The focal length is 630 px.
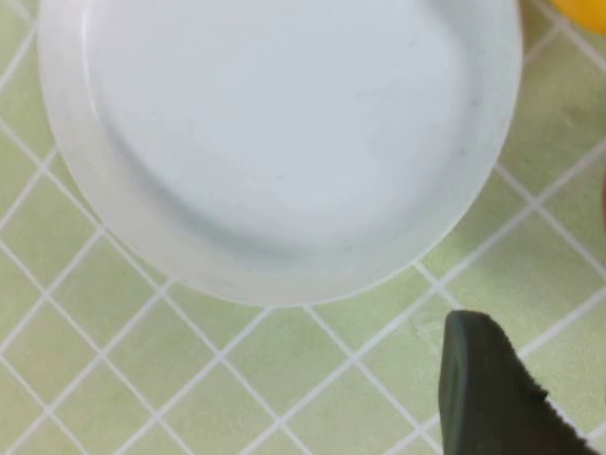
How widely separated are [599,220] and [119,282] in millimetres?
206

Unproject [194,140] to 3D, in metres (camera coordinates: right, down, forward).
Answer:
(-0.046, -0.037, 0.268)

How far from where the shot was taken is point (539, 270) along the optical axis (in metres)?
0.235

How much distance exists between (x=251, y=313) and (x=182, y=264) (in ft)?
0.124

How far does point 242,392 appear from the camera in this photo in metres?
0.287

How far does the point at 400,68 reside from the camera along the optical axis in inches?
9.26

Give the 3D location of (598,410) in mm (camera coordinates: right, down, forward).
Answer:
(110, 68, 238)

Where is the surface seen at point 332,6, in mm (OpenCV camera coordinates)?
(11, -83, 239)

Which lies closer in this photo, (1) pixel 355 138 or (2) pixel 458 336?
(2) pixel 458 336

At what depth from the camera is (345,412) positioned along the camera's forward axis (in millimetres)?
272

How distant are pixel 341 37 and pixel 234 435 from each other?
18.2 cm

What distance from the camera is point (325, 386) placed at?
273 millimetres

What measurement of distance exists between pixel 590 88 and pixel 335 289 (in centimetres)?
11.5

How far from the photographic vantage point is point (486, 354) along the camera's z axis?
9.6 centimetres

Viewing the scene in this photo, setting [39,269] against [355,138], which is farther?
[39,269]

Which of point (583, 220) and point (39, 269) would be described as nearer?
point (583, 220)

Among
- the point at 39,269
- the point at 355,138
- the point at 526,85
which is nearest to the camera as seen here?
the point at 526,85

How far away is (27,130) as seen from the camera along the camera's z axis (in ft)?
0.977

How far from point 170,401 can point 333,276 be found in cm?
11.1

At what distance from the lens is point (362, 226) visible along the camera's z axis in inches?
9.83

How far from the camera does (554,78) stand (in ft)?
0.727

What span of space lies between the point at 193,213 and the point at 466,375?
200 mm

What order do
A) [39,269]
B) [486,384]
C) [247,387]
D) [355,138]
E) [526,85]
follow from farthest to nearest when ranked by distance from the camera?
[39,269], [247,387], [355,138], [526,85], [486,384]
